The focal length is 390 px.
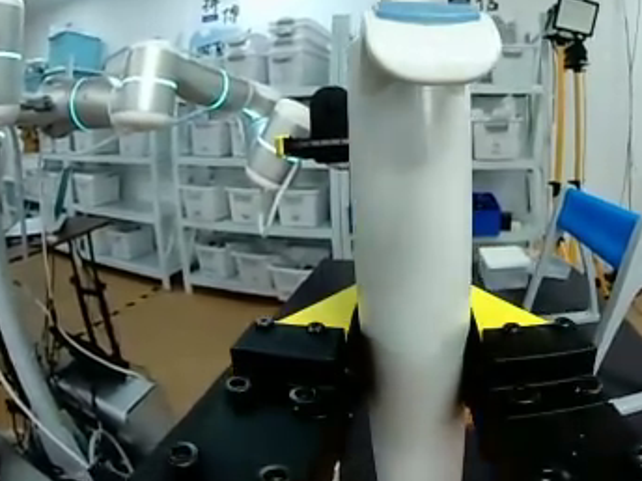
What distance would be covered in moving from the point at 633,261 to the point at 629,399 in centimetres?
21.2

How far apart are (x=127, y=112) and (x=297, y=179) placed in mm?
2025

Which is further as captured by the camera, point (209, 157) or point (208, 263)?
point (208, 263)

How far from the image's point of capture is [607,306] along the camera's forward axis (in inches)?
13.74

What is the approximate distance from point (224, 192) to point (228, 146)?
12.23 inches

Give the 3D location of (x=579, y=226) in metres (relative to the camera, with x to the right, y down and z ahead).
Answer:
(0.371, -0.005, 0.486)

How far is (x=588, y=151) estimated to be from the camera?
221.9 cm

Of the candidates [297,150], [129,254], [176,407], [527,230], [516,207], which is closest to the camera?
[297,150]

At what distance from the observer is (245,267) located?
8.464 ft

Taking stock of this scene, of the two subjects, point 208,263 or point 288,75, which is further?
point 208,263

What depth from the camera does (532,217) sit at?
92.07 inches

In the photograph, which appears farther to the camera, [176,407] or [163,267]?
[163,267]

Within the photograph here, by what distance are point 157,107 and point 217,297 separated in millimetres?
2143

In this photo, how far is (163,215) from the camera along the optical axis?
289.9cm

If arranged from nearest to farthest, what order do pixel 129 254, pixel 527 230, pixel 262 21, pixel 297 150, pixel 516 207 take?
pixel 297 150
pixel 527 230
pixel 516 207
pixel 262 21
pixel 129 254

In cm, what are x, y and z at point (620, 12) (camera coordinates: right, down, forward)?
(211.5, -157.5, 185.4)

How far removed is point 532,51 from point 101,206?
11.091 ft

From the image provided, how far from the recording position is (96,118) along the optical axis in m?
0.76

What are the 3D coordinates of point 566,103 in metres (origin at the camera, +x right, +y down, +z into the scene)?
(1.609, -0.864, 2.115)

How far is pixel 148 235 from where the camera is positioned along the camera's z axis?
3179 millimetres

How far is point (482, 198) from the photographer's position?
2404 millimetres

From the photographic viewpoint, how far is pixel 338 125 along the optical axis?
1.779 ft

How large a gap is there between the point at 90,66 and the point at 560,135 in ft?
12.87
